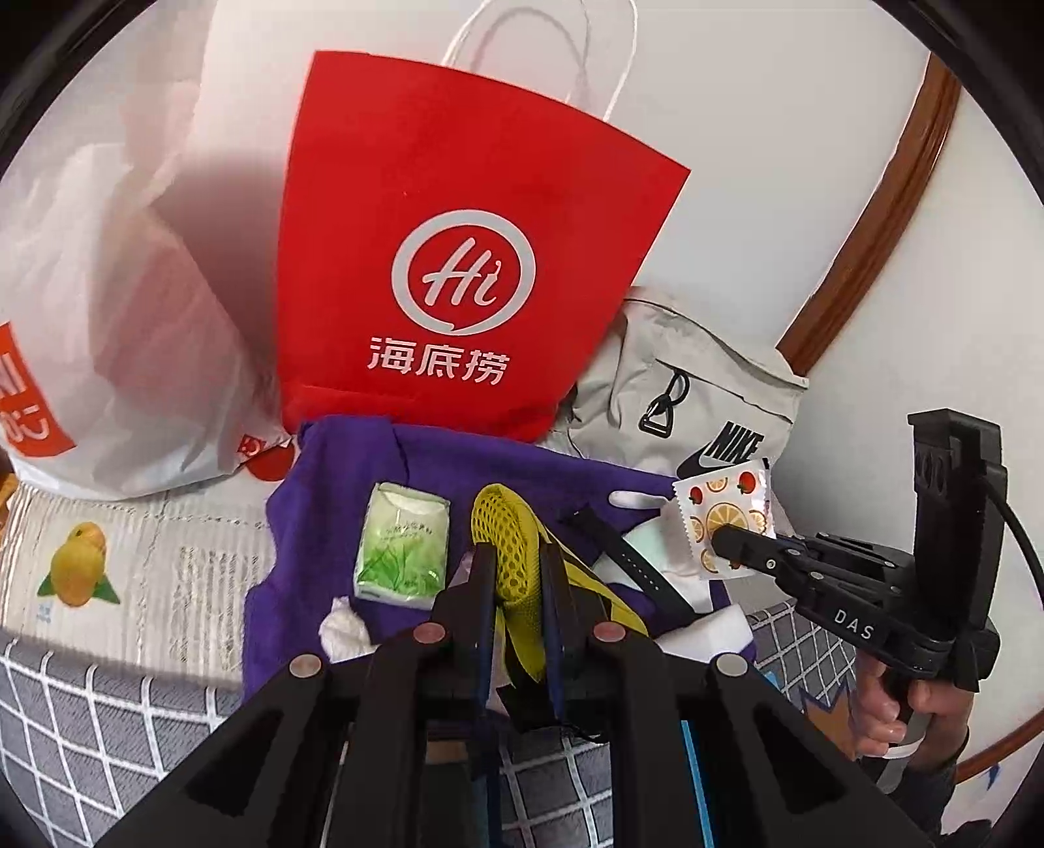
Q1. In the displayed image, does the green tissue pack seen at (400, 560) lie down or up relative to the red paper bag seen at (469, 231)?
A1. down

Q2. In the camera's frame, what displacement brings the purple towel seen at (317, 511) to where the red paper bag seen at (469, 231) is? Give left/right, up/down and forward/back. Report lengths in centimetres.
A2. right by 9.8, up by 15.9, back by 3.0

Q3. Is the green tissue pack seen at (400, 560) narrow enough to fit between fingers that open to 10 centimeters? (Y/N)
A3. Y

